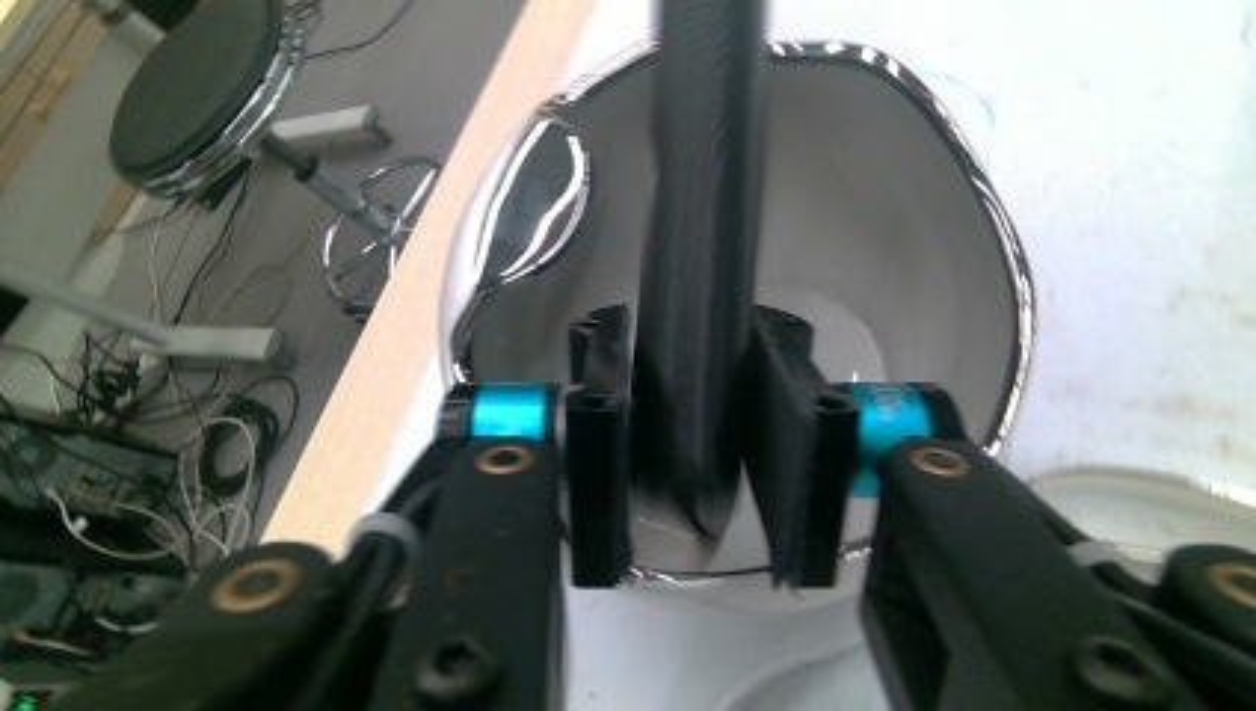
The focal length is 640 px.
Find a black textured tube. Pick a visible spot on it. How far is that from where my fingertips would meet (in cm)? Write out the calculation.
Where the fingertips would meet: pixel (687, 391), depth ≈ 11.2 cm
Black textured tube: pixel (694, 303), depth ≈ 9.3 cm
Forward = object depth - fingertip depth = 9.3 - 11.2 = -1.9 cm
Right of the fingertips ≈ -0.1 cm
Down from the fingertips ≈ -1.4 cm
Distance = √(forward² + right² + down²) = √((-1.9)² + (-0.1)² + (-1.4)²) = 2.4 cm
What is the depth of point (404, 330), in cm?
31.9
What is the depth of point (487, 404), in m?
0.091
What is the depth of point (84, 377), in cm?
160.5
